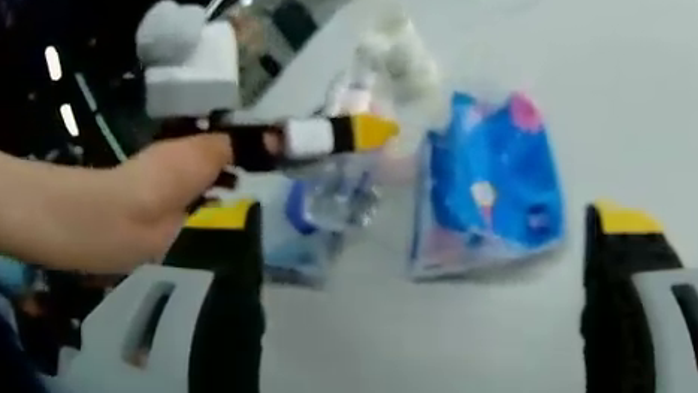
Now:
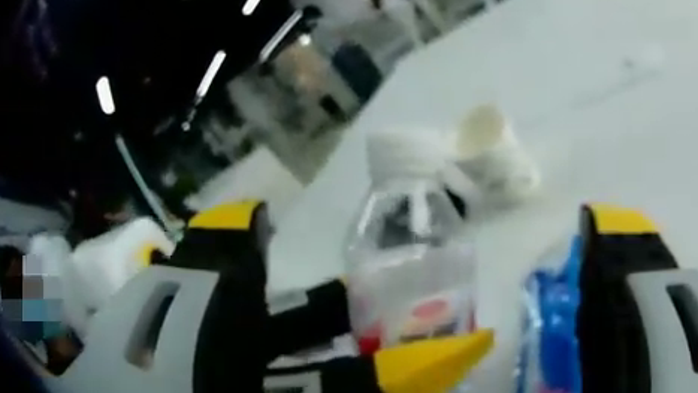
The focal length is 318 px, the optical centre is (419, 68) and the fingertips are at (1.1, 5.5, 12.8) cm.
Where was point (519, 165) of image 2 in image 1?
[417, 56]
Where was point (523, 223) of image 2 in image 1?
[421, 108]
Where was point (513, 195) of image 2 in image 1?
[413, 84]
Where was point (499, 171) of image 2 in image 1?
[400, 61]
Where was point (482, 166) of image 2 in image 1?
[383, 59]
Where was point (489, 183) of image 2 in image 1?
[391, 73]
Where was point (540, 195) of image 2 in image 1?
[438, 86]
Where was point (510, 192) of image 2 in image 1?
[410, 81]
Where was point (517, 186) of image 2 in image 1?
[417, 76]
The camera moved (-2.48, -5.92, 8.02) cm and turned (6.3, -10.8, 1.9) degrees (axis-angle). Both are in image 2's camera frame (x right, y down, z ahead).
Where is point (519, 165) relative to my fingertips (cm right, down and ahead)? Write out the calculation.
In image 1: (417, 56)
Lens distortion: too large to triangulate
Estimated depth ≈ 26.2 cm
Right of the camera ≈ 8.8 cm
Down from the camera ≈ 8.6 cm
Offset = (right, down, depth) - fingertips = (8.8, 8.6, 26.2) - (1.1, 5.5, 12.8) = (7.7, 3.1, 13.4) cm
Between the fingers? no
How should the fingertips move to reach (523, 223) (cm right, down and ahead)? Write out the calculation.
In image 1: (421, 108)
Lens distortion: too large to triangulate
Estimated depth ≈ 25.0 cm
Right of the camera ≈ 9.3 cm
Down from the camera ≈ 13.9 cm
Offset = (right, down, depth) - fingertips = (9.3, 13.9, 25.0) - (1.1, 5.5, 12.8) = (8.2, 8.4, 12.2) cm
Between the fingers? no
